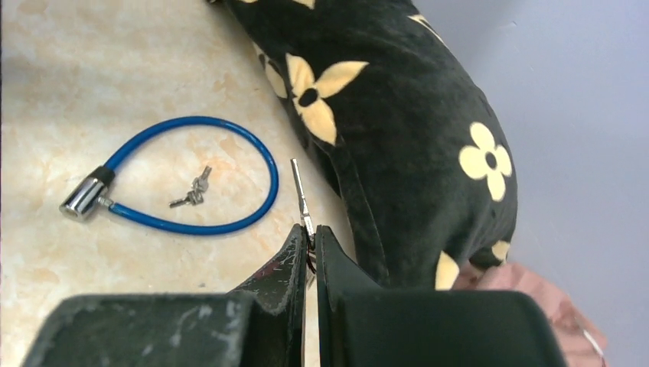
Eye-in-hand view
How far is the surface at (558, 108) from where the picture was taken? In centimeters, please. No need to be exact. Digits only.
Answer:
57
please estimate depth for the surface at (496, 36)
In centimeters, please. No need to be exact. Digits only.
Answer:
64
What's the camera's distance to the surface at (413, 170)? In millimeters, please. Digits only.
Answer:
395
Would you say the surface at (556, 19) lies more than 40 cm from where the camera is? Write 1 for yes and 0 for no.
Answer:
1
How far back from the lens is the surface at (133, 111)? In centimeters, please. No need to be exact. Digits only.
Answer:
43
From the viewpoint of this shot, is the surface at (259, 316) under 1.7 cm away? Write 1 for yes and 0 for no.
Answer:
0
